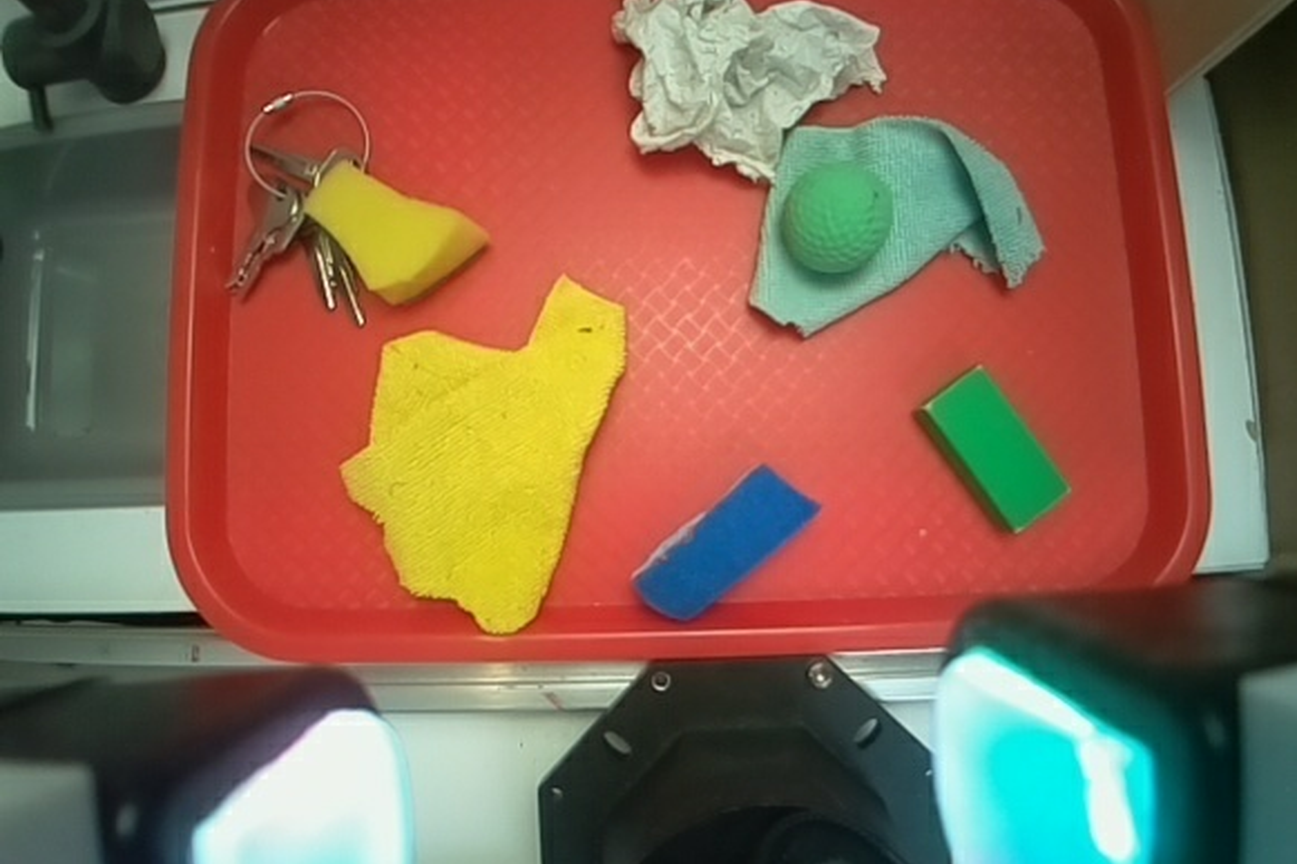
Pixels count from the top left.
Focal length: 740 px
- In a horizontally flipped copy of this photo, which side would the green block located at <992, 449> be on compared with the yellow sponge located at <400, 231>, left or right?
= left
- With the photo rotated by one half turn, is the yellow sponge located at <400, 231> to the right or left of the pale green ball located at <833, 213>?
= right
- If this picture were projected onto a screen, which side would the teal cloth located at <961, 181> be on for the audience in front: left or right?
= right
